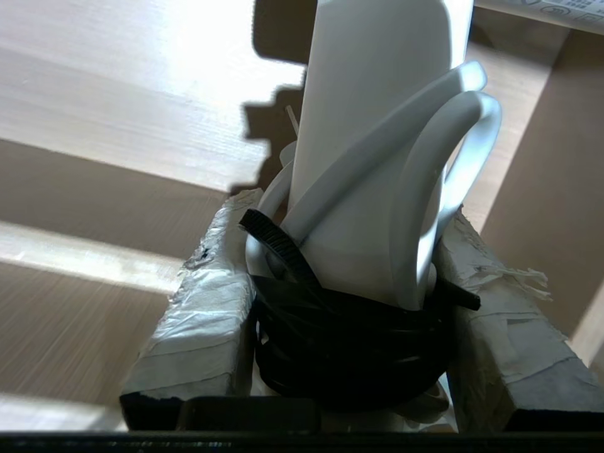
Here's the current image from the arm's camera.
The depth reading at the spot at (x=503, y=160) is 30.7 cm.
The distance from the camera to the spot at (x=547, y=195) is 26.8 cm.
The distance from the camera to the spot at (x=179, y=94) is 26.8 cm.
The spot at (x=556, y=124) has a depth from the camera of 27.1 cm.
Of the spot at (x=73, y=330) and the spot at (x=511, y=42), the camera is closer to the spot at (x=73, y=330).
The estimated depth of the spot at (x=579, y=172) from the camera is 24.6 cm.
